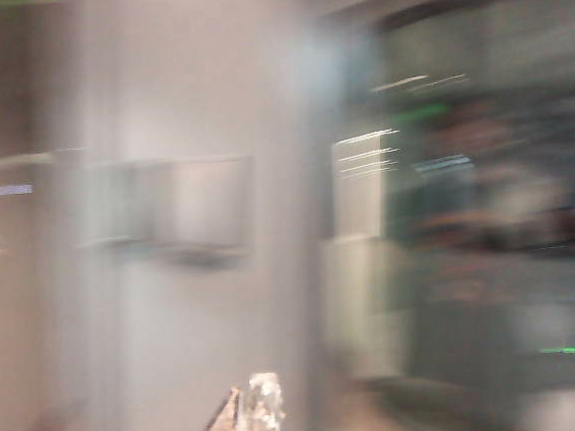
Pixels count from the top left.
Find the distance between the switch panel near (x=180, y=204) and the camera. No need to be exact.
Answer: 44 cm
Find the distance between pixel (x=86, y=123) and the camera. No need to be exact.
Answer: 52 cm
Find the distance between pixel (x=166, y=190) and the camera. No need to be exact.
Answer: 46 cm
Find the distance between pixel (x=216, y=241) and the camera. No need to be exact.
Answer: 42 cm
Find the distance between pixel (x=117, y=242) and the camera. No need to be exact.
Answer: 51 cm
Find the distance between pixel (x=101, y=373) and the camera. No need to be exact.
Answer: 53 cm
